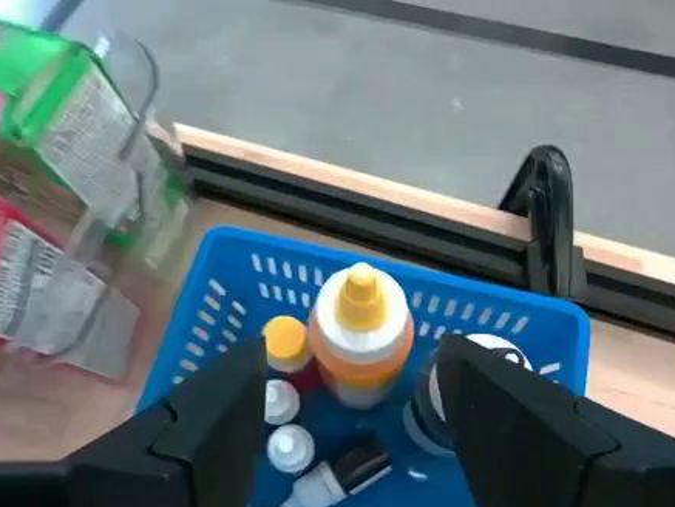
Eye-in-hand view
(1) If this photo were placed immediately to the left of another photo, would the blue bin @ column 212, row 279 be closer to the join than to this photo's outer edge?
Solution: no
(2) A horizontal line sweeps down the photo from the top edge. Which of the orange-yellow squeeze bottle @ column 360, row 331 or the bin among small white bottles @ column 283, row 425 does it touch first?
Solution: the orange-yellow squeeze bottle
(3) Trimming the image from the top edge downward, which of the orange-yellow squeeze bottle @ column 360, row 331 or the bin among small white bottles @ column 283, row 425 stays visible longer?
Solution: the bin among small white bottles
